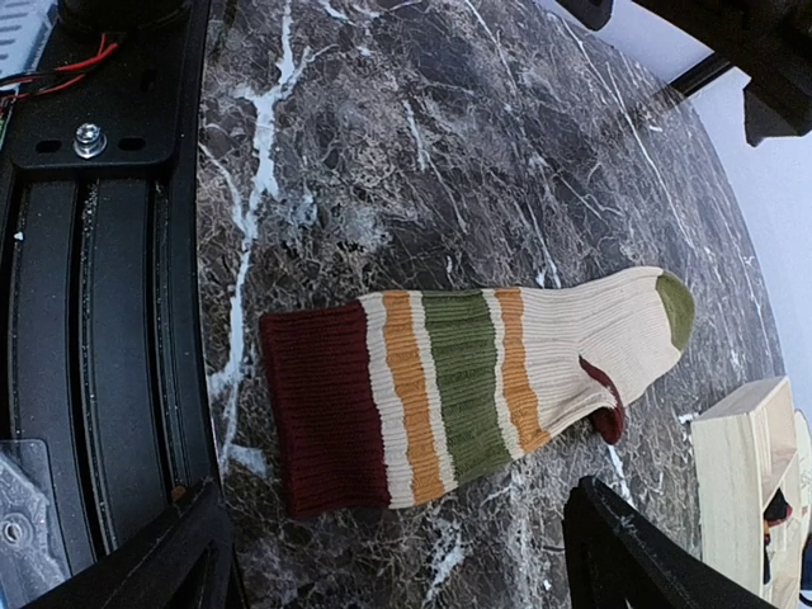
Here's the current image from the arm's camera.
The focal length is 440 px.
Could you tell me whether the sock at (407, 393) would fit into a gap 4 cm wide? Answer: no
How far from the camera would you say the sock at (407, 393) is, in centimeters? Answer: about 16.8 cm
